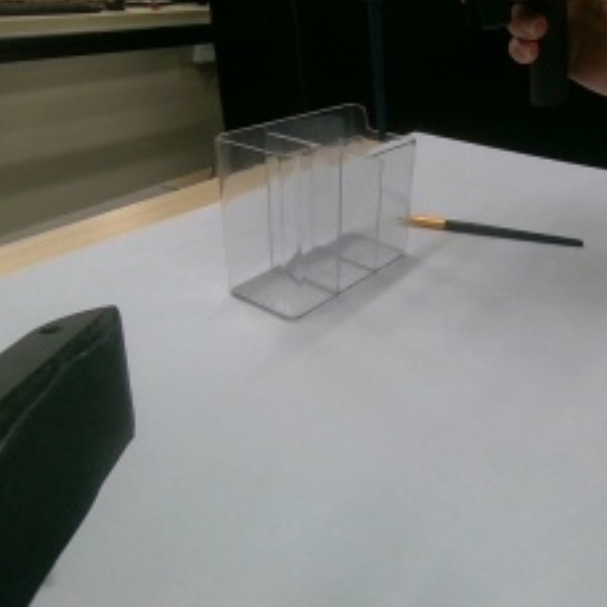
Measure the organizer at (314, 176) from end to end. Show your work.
Real span ≈ 12.4 cm
Edge pixels: (312, 115), (329, 298)
Span in pixels = √((329 − 312)² + (298 − 115)²) = 184 px
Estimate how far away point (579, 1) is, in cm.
35.1
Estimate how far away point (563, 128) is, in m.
1.031
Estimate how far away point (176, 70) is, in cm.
174.4
